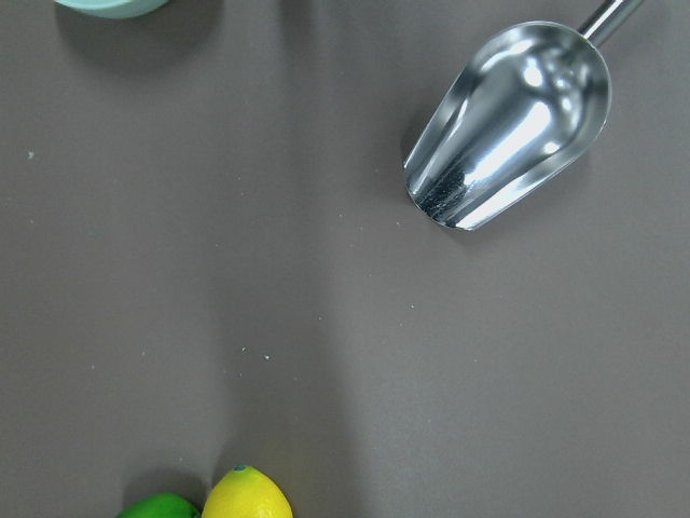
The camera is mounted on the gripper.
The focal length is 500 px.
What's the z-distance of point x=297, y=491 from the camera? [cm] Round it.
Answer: 39cm, roughly.
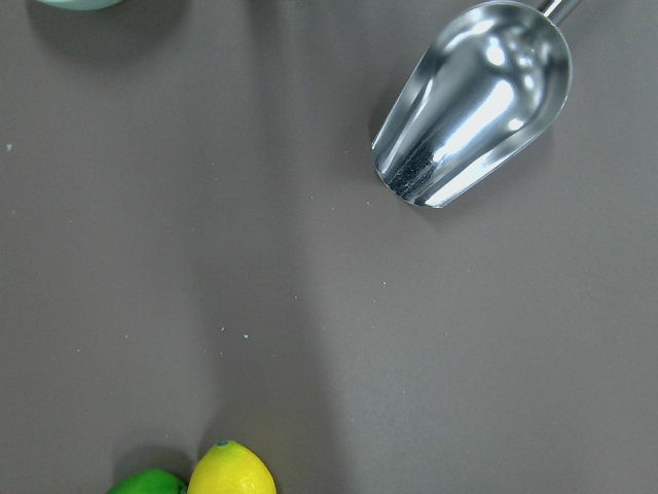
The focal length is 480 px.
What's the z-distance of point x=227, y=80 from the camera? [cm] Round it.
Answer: 37cm, roughly.
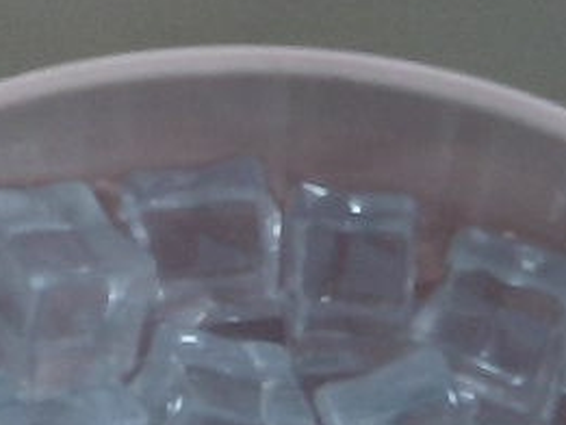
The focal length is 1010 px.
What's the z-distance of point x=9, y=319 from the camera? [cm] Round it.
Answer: 14cm, roughly.
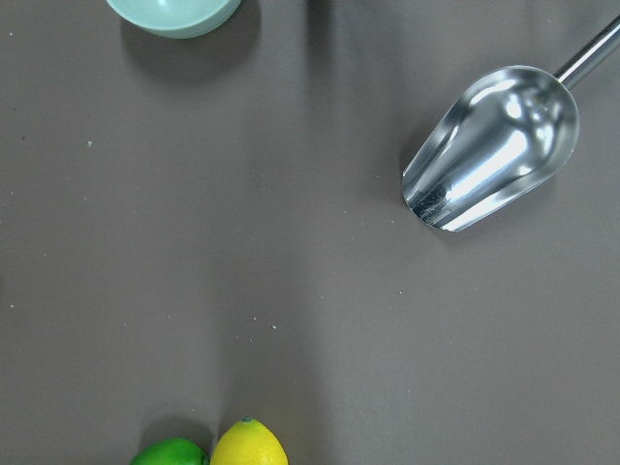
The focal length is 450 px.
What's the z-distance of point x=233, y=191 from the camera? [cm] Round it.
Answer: 42cm, roughly.
